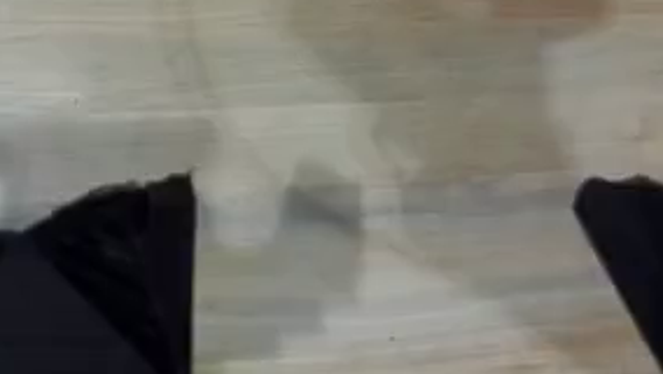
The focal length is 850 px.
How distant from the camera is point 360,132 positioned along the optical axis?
489mm

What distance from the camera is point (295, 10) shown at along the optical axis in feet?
1.557

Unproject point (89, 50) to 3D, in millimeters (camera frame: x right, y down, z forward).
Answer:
(-128, -73, 438)

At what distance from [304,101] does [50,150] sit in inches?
5.64

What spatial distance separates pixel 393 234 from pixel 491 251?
61 millimetres

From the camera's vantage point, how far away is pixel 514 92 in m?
0.520

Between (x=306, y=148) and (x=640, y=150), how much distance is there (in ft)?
0.685

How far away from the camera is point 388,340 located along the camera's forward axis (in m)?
0.498

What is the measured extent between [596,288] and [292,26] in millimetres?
239

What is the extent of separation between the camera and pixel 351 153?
48.8 centimetres

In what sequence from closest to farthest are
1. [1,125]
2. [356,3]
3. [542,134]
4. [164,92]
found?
[1,125] → [164,92] → [356,3] → [542,134]

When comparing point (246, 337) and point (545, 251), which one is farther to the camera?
point (545, 251)

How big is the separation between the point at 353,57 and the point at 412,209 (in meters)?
0.093

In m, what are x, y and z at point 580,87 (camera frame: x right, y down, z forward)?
(0.145, -0.060, 0.534)

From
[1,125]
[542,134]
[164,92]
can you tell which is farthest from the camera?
[542,134]

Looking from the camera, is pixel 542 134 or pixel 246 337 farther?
pixel 542 134

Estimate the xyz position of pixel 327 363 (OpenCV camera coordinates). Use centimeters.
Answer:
(-0.3, 9.8, 48.7)

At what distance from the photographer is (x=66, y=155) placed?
0.435 metres

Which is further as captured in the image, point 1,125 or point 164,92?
point 164,92

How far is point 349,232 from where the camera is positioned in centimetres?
48.8

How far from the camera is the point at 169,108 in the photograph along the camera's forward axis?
0.453 metres

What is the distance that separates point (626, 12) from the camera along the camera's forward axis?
54.3cm

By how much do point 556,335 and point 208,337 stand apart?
20.8cm
